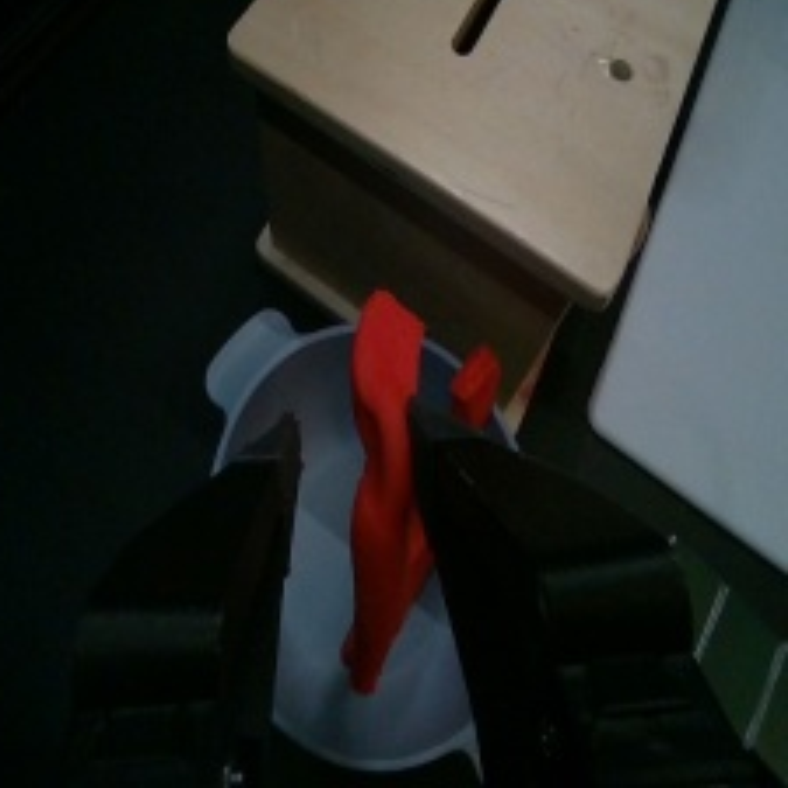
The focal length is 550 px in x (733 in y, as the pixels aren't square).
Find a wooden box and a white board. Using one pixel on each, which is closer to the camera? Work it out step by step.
Wooden box: pixel (467, 103), depth: about 22.0 cm
White board: pixel (691, 383), depth: about 31.1 cm
Depths: 22.0 < 31.1
Closer to the camera: wooden box
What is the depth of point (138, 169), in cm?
36.9
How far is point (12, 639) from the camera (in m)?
0.278
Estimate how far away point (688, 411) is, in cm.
30.6
